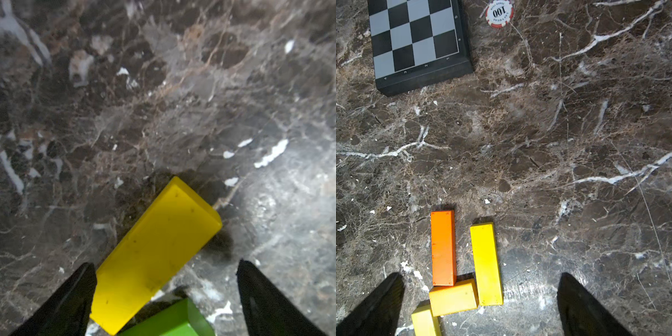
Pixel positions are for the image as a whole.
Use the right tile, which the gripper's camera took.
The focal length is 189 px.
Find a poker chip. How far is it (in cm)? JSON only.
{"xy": [499, 12], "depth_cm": 27.7}
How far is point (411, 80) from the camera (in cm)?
26.7
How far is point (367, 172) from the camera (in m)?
0.295
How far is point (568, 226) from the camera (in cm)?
23.6
